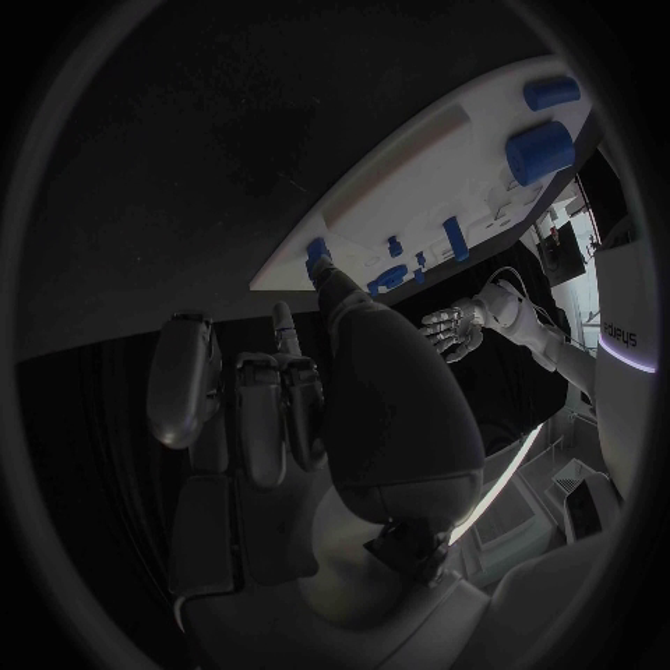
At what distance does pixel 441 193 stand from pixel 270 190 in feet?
0.411

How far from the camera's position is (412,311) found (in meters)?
1.014

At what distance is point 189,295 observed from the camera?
16.2cm

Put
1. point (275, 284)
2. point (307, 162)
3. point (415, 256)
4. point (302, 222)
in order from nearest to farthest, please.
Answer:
point (307, 162)
point (302, 222)
point (275, 284)
point (415, 256)

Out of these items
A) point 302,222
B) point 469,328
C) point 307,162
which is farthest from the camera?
point 469,328

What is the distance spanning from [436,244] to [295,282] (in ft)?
0.695

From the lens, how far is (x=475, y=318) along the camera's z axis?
0.413 meters

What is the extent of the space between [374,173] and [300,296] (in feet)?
0.722

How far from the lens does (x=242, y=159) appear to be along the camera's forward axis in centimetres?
7.4

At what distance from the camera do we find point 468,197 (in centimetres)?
13.0

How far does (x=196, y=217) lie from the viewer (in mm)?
91

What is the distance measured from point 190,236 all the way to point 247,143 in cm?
6.8

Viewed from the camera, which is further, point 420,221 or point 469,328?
point 469,328

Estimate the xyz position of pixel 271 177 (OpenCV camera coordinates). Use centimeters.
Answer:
(-3.4, -7.3, 9.2)

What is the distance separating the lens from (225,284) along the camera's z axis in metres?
0.178

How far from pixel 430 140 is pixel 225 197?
119mm

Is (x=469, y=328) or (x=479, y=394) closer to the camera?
(x=469, y=328)

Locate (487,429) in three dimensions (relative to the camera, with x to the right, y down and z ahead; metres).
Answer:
(1.190, 0.574, 1.055)

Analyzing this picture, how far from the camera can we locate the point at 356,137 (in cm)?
8.3

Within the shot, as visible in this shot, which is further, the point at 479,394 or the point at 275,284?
the point at 479,394

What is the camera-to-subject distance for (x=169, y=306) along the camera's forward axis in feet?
0.529

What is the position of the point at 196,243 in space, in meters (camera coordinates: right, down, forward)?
(-0.096, -0.052, 0.110)

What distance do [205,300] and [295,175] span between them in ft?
0.524
